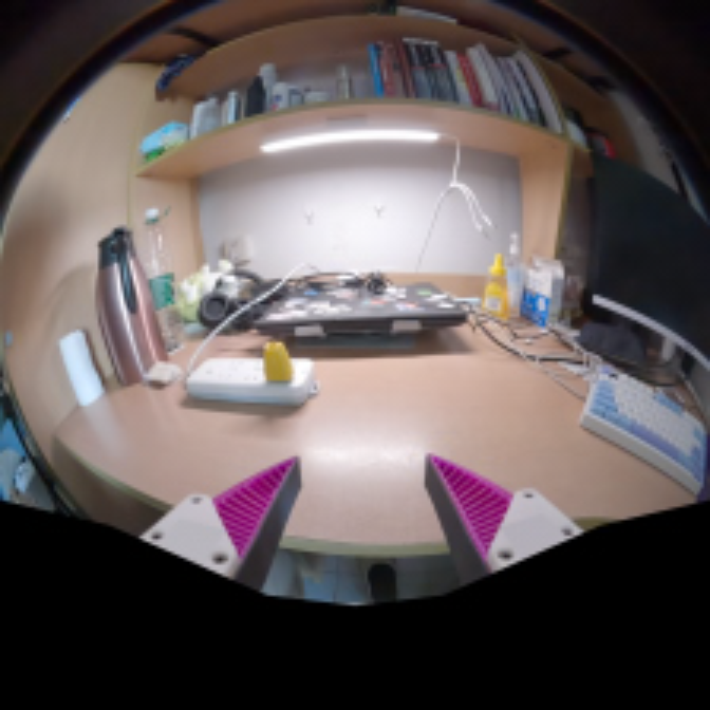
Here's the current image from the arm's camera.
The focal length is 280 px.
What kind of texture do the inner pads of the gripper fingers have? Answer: Parallel ridges
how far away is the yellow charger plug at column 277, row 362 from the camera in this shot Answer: 12.1 inches
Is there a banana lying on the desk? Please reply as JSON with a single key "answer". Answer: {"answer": "no"}
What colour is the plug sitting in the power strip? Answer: Yellow
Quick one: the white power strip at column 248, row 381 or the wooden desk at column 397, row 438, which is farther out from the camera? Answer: the white power strip
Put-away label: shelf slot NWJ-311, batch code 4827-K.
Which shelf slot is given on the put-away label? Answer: NWJ-311
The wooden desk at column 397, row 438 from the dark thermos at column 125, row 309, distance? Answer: 18.5 inches
